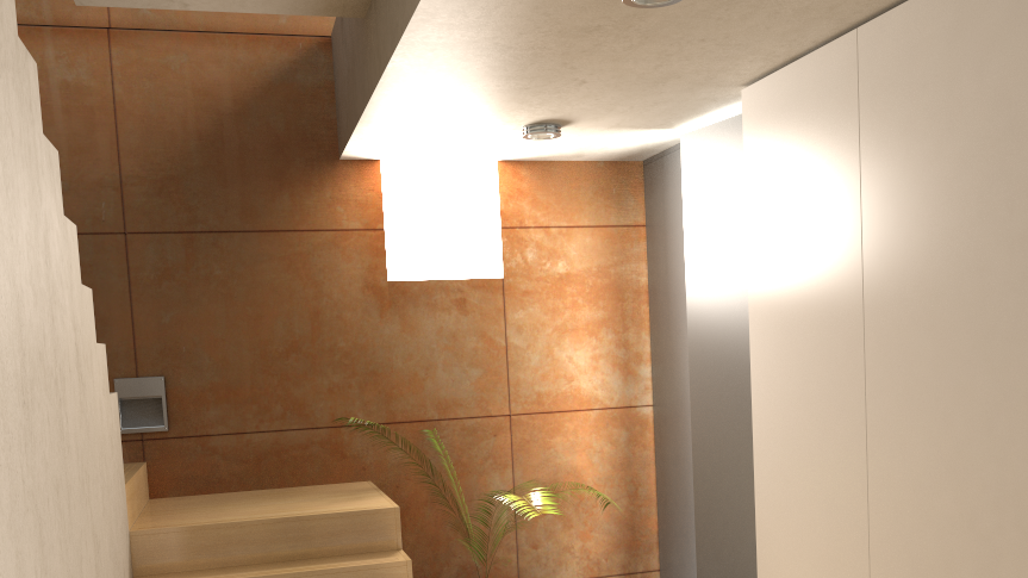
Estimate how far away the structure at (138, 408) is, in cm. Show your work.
Edges: (141, 377), (141, 432)
Real span ≈ 26.4 cm
Apparent span = 432 − 377 = 55 px
Focal length ≈ 1060 px
Depth = focal length × real span / apparent span = 1060 × 26.4 / 55 = 508.8 cm
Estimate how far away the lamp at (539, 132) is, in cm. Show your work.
Edges: (523, 131), (561, 131)
Real span ≈ 16.7 cm
Apparent span = 561 − 523 = 38 px
Depth = focal length × real span / apparent span = 1060 × 16.7 / 38 = 465.8 cm
